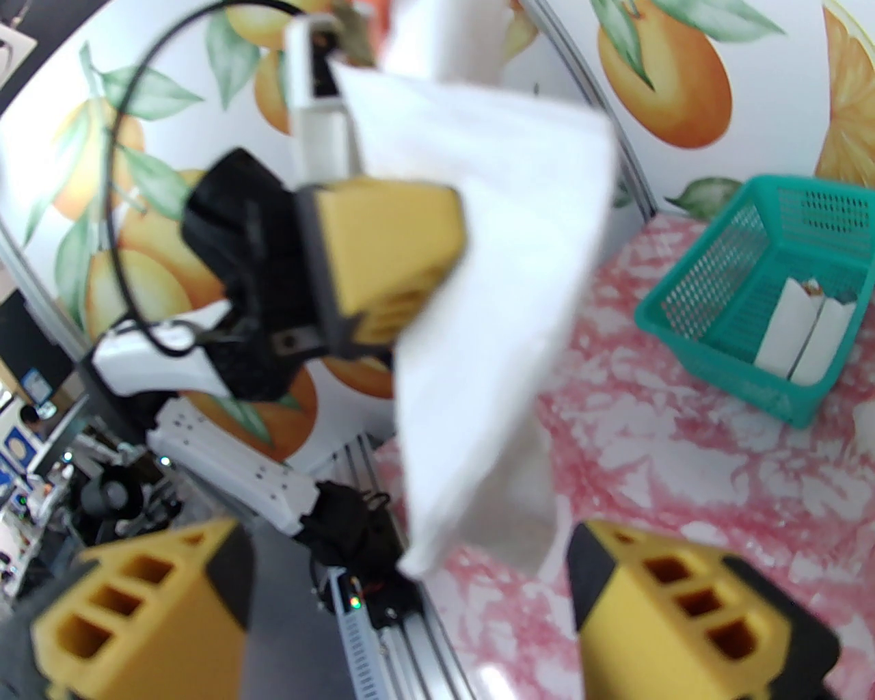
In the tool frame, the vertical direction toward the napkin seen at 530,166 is up.
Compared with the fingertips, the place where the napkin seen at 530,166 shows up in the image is higher.
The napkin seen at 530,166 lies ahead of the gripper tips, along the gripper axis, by 2.4 centimetres.
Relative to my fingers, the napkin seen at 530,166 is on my right.
